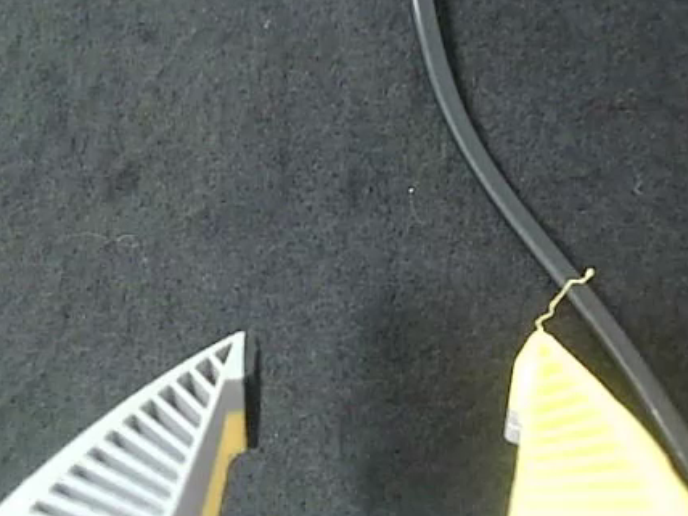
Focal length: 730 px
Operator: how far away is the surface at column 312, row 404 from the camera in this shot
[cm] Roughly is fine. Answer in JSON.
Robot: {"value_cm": 16}
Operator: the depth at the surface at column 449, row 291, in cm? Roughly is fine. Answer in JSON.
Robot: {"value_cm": 15}
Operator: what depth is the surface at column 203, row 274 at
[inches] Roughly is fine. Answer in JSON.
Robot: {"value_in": 7}
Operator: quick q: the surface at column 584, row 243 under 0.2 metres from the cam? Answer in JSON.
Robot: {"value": true}
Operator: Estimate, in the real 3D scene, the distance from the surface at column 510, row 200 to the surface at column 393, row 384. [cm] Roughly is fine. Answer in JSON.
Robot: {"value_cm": 4}
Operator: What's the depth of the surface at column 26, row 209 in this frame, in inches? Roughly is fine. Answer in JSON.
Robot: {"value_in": 7}
